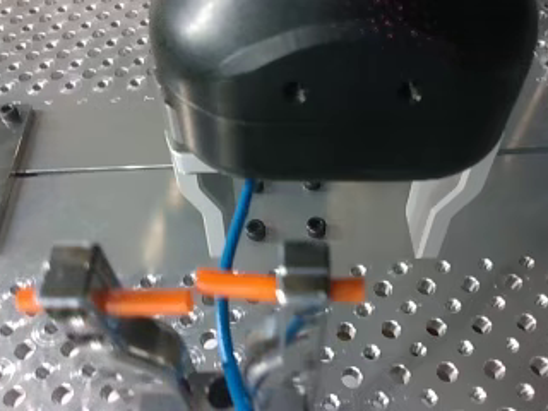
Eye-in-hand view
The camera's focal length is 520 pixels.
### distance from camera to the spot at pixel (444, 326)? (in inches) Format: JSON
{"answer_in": 9.0}

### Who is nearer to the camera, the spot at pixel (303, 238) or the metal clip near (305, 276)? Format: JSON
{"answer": "metal clip near (305, 276)"}

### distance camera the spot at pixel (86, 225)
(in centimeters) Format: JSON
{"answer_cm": 26.6}

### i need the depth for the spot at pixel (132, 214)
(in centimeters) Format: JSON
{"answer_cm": 26.9}

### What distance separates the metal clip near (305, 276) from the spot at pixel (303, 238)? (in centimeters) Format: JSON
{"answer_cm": 20.1}

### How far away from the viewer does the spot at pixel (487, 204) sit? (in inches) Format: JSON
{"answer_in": 10.5}

